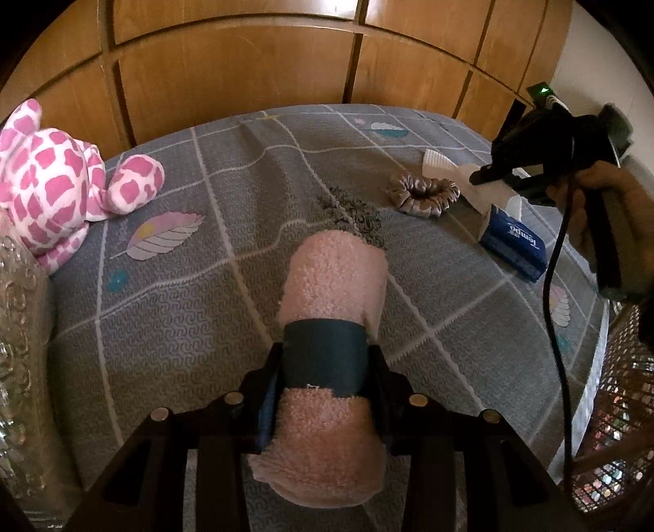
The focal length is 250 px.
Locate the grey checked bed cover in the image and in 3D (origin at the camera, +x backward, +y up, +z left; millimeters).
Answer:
(204,295), at (-134, -6, 69)

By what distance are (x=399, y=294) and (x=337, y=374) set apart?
8.2 cm

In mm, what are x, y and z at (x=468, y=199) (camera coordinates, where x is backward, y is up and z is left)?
(-229, 93, -155)

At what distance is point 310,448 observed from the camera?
7.0cm

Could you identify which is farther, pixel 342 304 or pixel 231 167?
pixel 231 167

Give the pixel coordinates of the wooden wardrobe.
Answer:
[245, 74]

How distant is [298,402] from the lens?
8.2 centimetres

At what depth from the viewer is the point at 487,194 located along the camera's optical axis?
210 mm

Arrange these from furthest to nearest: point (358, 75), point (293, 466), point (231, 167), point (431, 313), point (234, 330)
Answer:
point (358, 75)
point (231, 167)
point (431, 313)
point (234, 330)
point (293, 466)

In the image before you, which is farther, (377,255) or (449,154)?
(449,154)

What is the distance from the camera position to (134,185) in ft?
0.47

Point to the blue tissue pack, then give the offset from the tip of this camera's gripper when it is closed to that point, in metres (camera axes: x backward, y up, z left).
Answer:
(513,246), offset (-0.042, 0.069, -0.166)

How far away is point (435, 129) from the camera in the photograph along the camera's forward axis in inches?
14.14

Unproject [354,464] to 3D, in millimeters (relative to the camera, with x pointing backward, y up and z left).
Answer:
(-68, -60, -10)

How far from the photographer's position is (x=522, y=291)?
0.17 meters

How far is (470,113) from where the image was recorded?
0.54 metres

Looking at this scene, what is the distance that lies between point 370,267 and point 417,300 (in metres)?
0.05

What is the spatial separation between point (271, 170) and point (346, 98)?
325mm

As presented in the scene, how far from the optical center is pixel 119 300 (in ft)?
0.40

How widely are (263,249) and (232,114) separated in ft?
1.00
